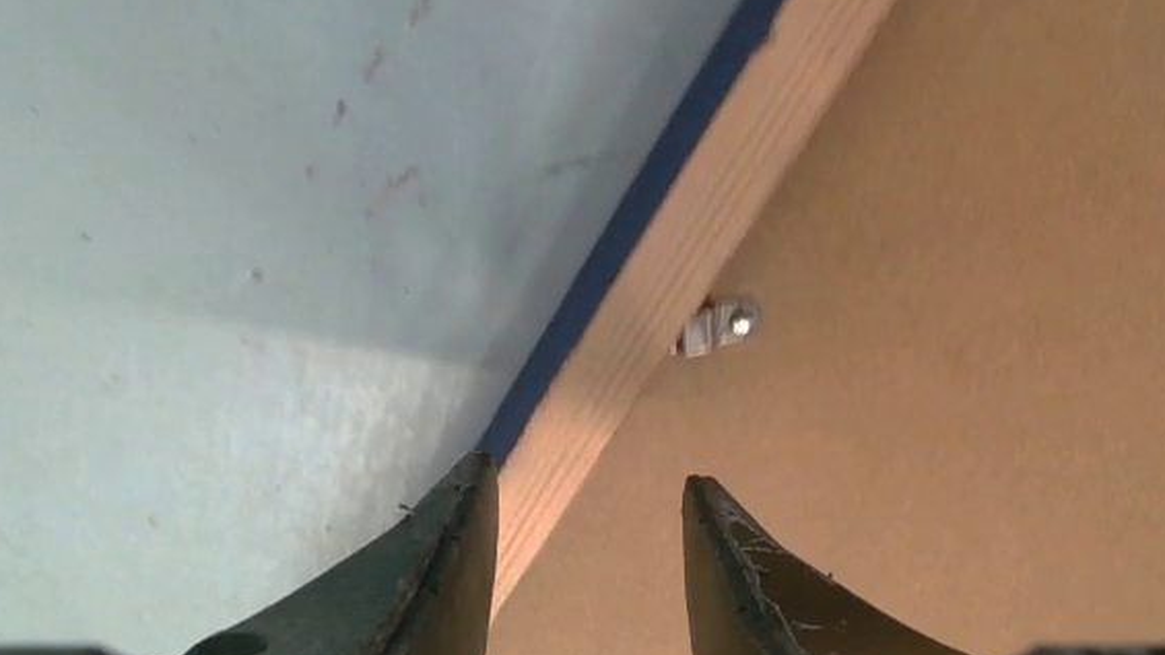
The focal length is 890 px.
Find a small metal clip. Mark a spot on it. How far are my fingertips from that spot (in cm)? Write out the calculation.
Where the fingertips would meet: pixel (595, 494), depth ≈ 14.9 cm
Small metal clip: pixel (724, 322), depth ≈ 16.2 cm
Forward = object depth - fingertip depth = 16.2 - 14.9 = 1.3 cm
Right of the fingertips ≈ 2.4 cm
Down from the fingertips ≈ -3.0 cm
Total distance = √(forward² + right² + down²) = √(1.3² + 2.4² + (-3.0)²) = 4.1 cm
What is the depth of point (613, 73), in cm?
14.4
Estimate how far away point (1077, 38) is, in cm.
15.2
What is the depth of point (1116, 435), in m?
0.194
